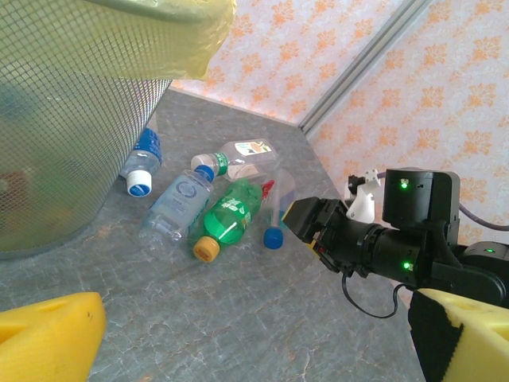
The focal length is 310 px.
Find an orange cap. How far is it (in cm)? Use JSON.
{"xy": [205, 250], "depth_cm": 38.8}
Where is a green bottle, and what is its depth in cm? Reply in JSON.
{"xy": [227, 220], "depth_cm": 42.1}
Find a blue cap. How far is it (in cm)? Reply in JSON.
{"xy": [273, 236], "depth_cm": 47.5}
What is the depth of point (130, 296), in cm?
34.1
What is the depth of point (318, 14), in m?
0.677
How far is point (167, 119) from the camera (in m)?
0.576
